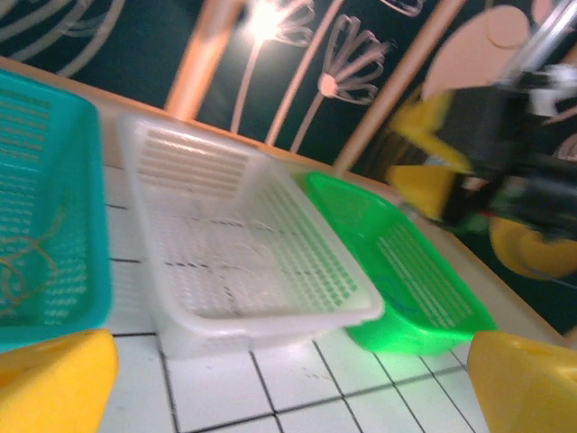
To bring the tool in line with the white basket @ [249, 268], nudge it left.
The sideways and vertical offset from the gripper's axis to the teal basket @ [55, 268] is 20.8cm to the left and 10.7cm down.
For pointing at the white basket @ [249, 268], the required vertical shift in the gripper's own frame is down.
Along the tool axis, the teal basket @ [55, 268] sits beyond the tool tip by 19.1cm.
